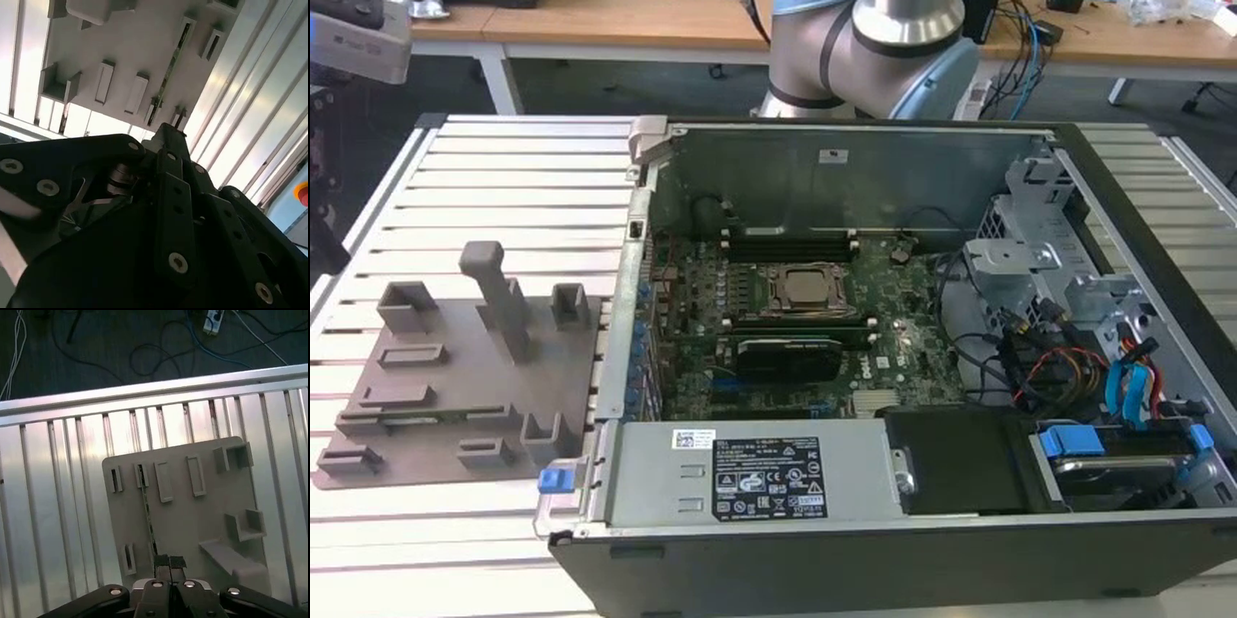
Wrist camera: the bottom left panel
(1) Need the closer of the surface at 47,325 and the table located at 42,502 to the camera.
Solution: The closer one is the table located at 42,502.
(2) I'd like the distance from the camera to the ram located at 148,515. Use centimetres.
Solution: I'd estimate 35.7 centimetres.
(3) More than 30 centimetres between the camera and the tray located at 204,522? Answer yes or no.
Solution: Yes.
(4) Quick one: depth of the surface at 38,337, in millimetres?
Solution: Around 1197 millimetres.
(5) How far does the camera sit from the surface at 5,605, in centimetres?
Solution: Roughly 34.5 centimetres from the viewpoint.
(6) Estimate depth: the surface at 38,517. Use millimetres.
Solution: Somewhere near 356 millimetres.
